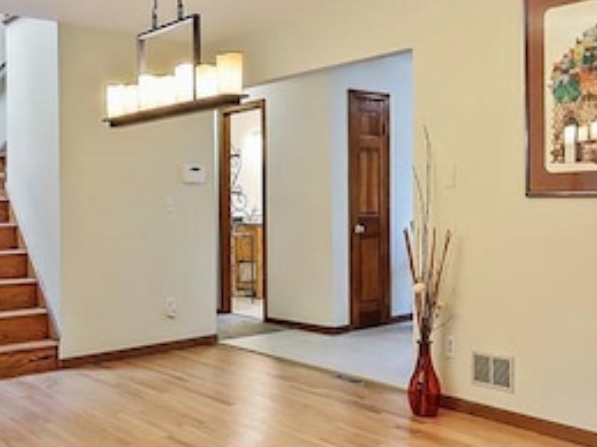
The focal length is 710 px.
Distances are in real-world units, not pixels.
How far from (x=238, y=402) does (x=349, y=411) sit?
0.71m

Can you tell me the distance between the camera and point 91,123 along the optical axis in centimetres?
555

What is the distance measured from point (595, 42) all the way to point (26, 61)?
14.7 feet

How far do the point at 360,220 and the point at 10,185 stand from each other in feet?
10.7

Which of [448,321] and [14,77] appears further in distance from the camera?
[14,77]

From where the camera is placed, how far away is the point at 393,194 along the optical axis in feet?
24.0

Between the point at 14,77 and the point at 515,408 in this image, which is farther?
the point at 14,77

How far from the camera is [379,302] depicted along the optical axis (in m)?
7.13

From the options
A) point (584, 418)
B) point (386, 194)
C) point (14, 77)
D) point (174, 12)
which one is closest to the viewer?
point (584, 418)

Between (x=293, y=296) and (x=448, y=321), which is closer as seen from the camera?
(x=448, y=321)

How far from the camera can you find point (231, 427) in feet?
13.1

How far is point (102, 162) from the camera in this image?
561 centimetres

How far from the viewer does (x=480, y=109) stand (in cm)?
411

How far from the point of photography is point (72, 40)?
17.9 ft

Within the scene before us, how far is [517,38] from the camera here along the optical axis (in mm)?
3899

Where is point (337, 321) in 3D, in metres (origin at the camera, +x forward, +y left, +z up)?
(6.72, -0.36, -0.91)

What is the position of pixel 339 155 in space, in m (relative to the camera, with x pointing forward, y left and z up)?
(6.75, -0.39, 0.66)

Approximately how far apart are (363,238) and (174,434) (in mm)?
3515

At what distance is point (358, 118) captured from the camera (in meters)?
6.91

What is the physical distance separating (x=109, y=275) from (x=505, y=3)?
11.7 ft

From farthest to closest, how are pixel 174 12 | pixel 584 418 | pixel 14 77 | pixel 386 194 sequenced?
pixel 386 194, pixel 14 77, pixel 174 12, pixel 584 418

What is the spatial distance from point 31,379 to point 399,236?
3.84m

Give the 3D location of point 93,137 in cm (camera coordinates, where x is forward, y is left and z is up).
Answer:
(556, 163, 69)
